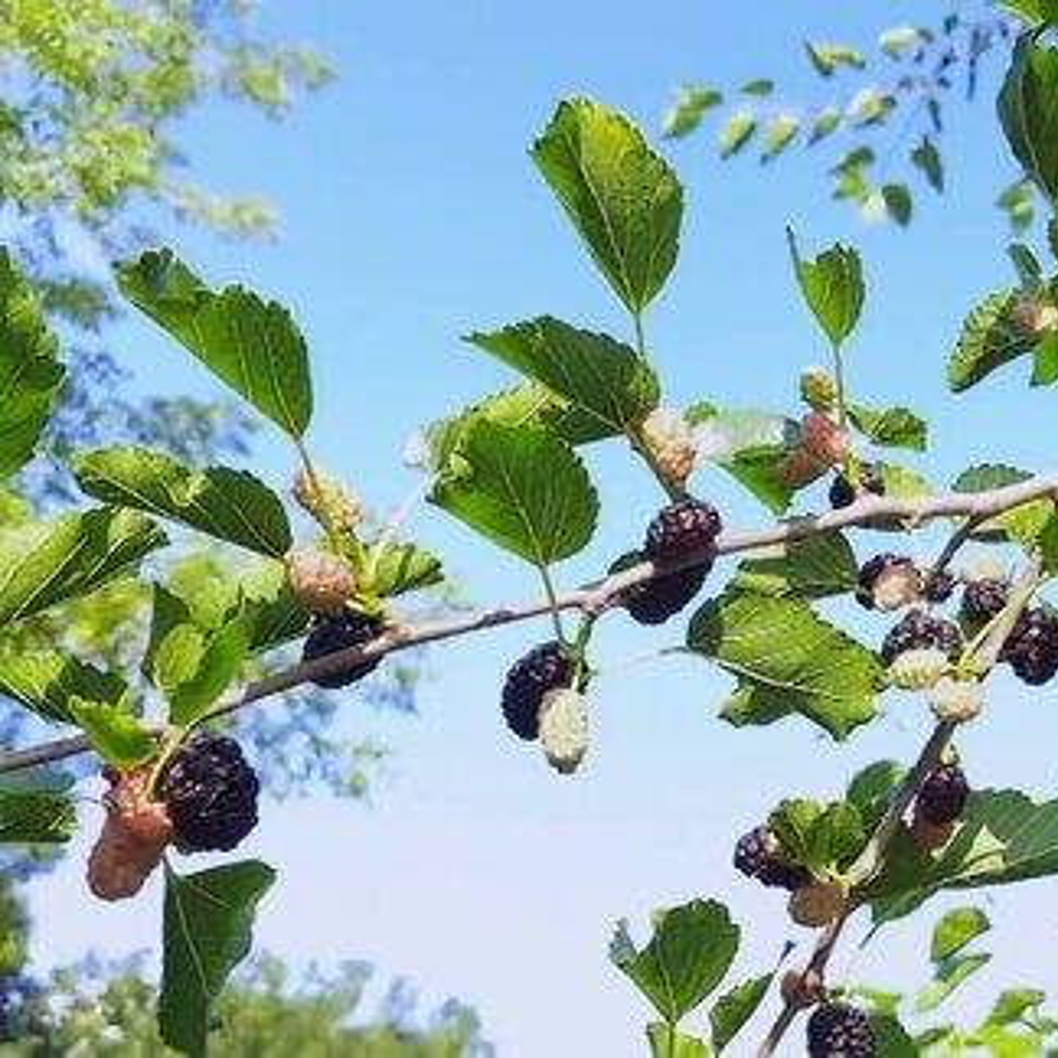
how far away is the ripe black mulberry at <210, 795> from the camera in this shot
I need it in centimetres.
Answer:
56.2 cm.
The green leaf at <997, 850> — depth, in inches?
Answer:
23.6 in.
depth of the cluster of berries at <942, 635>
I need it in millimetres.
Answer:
607 mm.
